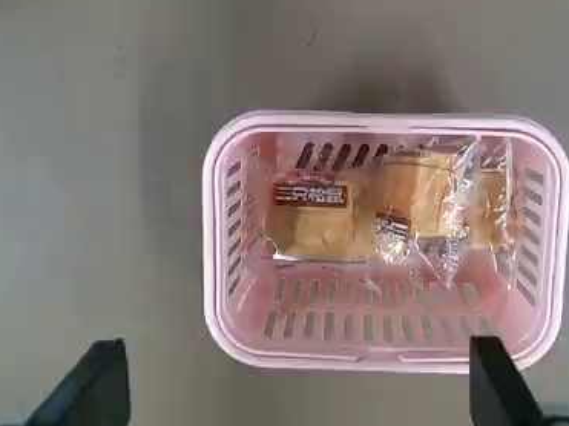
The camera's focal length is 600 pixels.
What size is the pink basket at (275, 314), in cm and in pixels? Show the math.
Actual size ~ 27.7 cm
Opposite edges: (204, 237), (565, 247)
Size in pixels = sqrt((565 - 204)**2 + (247 - 237)**2) = 361 px
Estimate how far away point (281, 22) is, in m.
0.580
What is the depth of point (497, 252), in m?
0.514
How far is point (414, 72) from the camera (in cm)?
58.2
